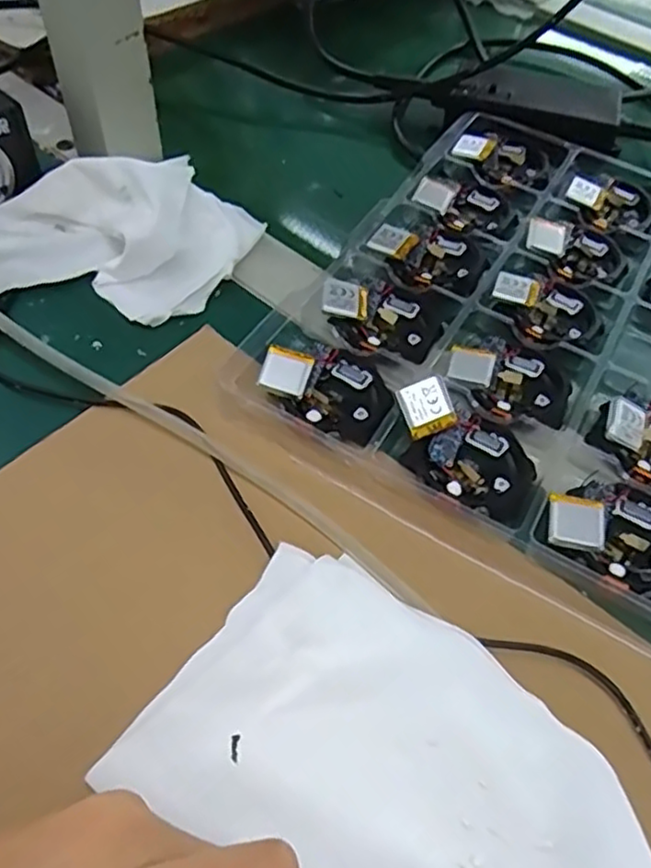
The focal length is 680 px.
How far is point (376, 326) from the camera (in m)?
0.335
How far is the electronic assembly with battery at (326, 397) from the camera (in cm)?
31.2
